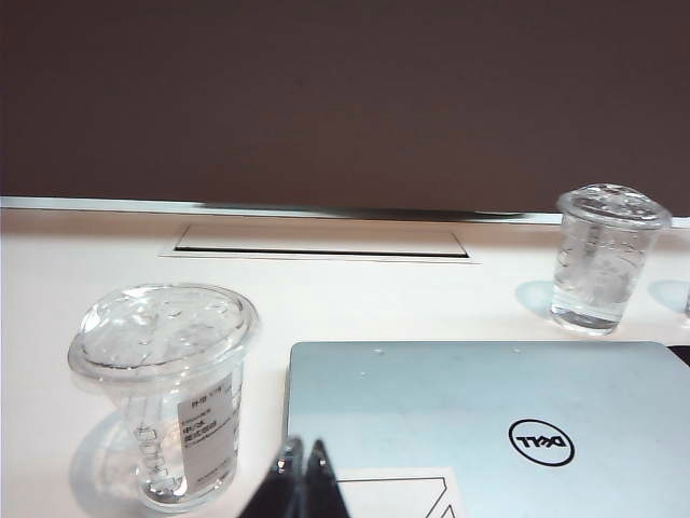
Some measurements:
Query: Set the gripper width for the coffee cup at 164,394: how wide is it, in m? Number only.
Result: 0.084
Query: distance camera the coffee cup at 164,394
Give it in m. Number only.
Result: 0.226
